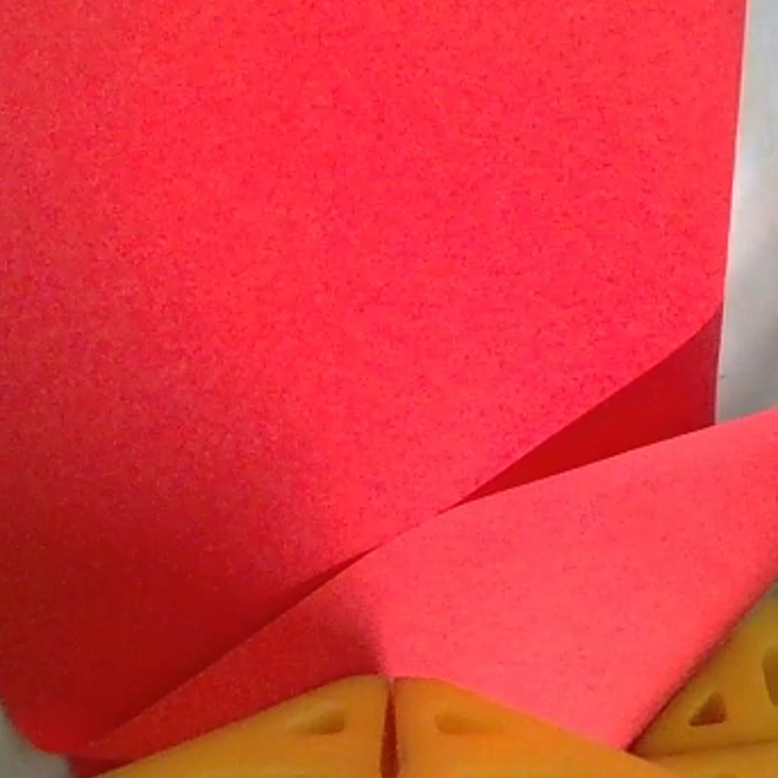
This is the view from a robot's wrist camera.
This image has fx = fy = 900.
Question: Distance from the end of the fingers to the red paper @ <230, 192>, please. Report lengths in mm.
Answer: 57

